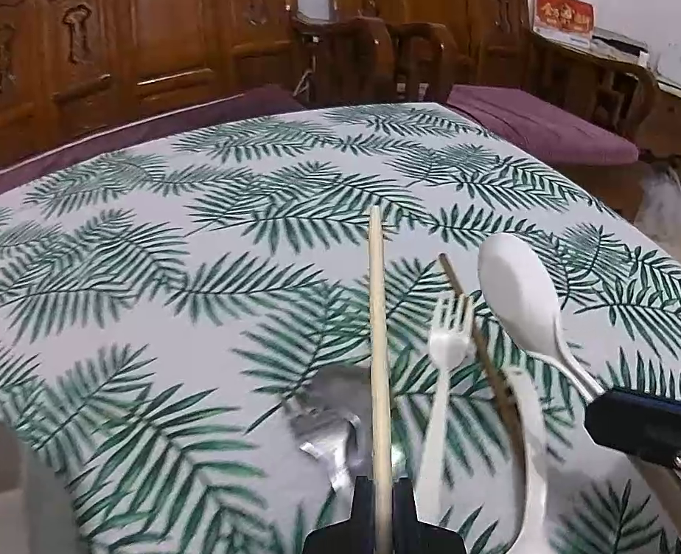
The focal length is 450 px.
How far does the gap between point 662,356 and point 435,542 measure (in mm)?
279

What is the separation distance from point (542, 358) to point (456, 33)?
1461 millimetres

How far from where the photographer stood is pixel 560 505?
0.180 meters

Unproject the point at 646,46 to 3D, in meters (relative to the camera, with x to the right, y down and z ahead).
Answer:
(1.193, -1.054, 1.396)

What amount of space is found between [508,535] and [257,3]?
1.335 m

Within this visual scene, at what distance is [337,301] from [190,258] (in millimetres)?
128

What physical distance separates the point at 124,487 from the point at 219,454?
0.177 feet

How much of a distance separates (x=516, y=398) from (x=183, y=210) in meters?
0.330

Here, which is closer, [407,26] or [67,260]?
[67,260]

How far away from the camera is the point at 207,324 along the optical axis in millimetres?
283

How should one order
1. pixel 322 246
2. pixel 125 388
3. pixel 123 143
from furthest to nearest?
pixel 123 143, pixel 322 246, pixel 125 388

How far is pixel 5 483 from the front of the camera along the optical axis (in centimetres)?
16.7

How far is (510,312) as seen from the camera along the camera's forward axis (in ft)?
0.530

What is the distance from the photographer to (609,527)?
167 millimetres

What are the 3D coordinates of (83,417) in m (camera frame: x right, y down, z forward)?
(-0.151, 0.072, 0.223)

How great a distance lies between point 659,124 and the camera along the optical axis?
1.201 m

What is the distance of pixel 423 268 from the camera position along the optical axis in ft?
1.088

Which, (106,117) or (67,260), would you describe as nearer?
(67,260)

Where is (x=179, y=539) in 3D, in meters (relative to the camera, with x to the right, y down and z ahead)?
(-0.076, 0.113, 0.170)

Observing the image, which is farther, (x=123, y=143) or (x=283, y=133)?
(x=123, y=143)

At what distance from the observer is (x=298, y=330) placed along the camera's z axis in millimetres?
278

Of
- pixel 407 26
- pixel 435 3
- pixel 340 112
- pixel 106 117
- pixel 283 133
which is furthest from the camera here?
pixel 435 3

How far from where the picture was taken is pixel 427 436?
0.208m
